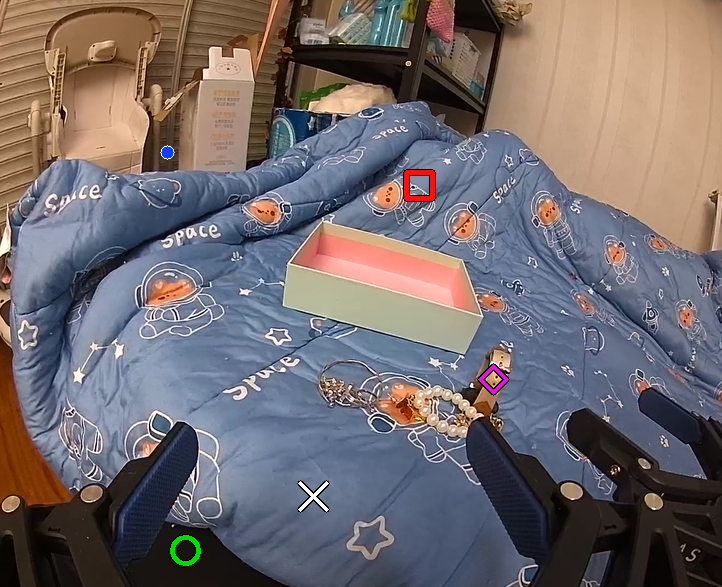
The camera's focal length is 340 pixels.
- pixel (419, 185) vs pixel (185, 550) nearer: pixel (185, 550)
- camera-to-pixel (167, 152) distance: 117.3 cm
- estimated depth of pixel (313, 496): 16.7 cm
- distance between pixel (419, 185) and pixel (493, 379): 36.5 cm
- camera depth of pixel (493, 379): 25.3 cm
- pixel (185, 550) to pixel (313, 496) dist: 10.0 cm
